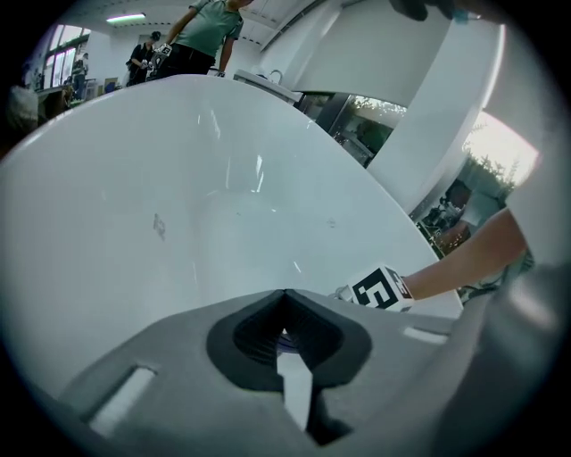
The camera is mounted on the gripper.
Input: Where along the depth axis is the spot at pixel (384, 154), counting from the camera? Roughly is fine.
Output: Estimated at 40 cm.
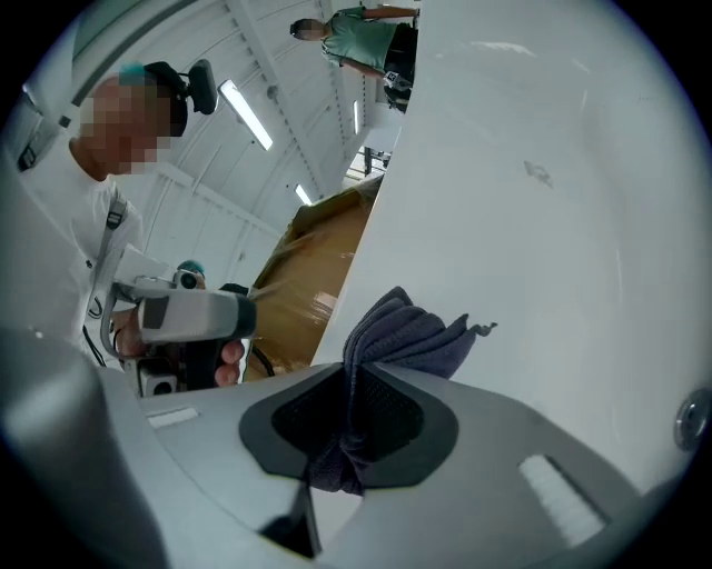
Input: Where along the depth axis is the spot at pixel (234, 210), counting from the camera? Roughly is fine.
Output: Estimated at 221 cm.
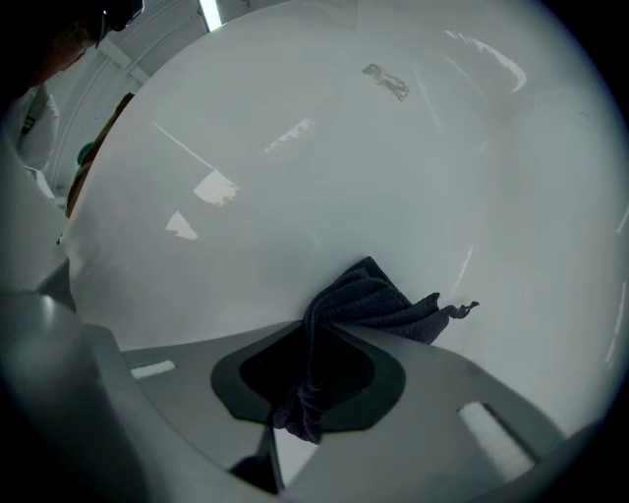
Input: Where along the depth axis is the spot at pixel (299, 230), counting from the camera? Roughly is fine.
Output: Estimated at 11 cm.
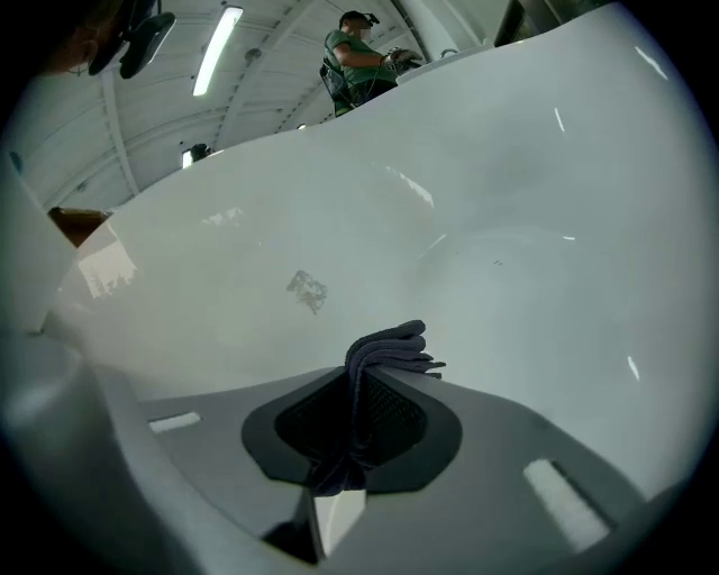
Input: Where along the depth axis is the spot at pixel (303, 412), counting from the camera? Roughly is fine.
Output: Estimated at 7 cm.
